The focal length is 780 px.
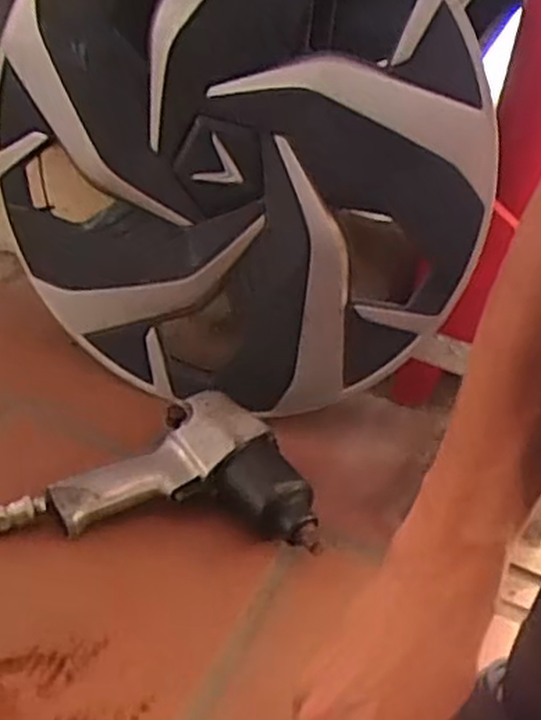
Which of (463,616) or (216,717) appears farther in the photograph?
(216,717)

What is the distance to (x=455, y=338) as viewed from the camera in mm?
764

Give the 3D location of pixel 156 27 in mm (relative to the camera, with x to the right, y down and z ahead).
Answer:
(-99, -289, 671)

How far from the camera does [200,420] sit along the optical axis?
2.234 feet

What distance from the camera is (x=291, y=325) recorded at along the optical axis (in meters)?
0.760

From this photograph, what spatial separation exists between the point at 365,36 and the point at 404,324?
261 mm

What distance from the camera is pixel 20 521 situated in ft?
2.117

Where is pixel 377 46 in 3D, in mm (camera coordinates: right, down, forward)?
(97, -285, 693)

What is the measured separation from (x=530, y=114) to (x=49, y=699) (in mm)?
648

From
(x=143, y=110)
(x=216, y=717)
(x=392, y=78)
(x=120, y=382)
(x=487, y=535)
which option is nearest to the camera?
(x=487, y=535)

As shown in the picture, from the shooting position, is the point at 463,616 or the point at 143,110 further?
the point at 143,110

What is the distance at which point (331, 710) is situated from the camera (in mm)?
389

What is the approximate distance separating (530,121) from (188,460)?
1.494ft

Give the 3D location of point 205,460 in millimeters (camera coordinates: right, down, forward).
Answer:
(-55, 85, 668)

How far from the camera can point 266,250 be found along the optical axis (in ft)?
2.338

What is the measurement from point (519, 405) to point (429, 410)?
45.7 centimetres

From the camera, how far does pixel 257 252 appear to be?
715mm

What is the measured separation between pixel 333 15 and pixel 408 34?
0.082m

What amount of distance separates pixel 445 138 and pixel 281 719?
458mm

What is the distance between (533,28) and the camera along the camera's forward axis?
0.724 m

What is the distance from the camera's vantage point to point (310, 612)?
1.949 feet

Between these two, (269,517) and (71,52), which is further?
(71,52)

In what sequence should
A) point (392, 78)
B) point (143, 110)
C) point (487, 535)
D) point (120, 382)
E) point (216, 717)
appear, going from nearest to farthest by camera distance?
point (487, 535) → point (216, 717) → point (392, 78) → point (143, 110) → point (120, 382)
